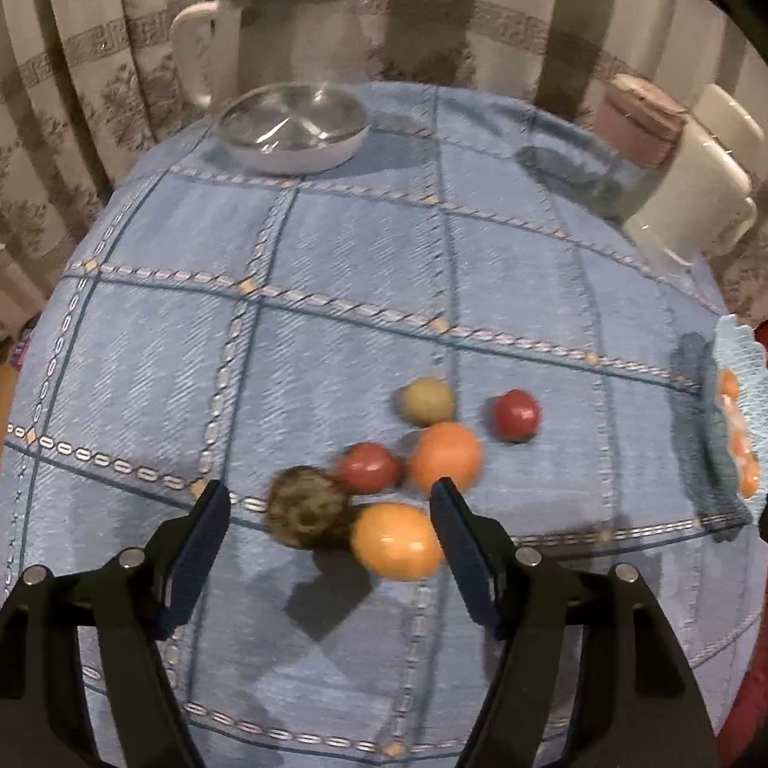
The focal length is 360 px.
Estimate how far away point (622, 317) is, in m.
0.235
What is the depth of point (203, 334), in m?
0.214
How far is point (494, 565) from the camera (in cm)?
7.2
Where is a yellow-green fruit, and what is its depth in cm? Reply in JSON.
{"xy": [426, 400], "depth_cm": 18.8}
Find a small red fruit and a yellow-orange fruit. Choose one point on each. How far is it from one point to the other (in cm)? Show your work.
Small red fruit: pixel (369, 467), depth: about 17.2 cm
Yellow-orange fruit: pixel (396, 541), depth: about 15.0 cm
Difference in the image plane: about 3.1 cm
Depth difference = 17.2 - 15.0 = 2.2 cm
Total distance = sqrt(difference in the image plane^2 + depth difference^2) = sqrt(3.1^2 + 2.2^2) = 3.8 cm
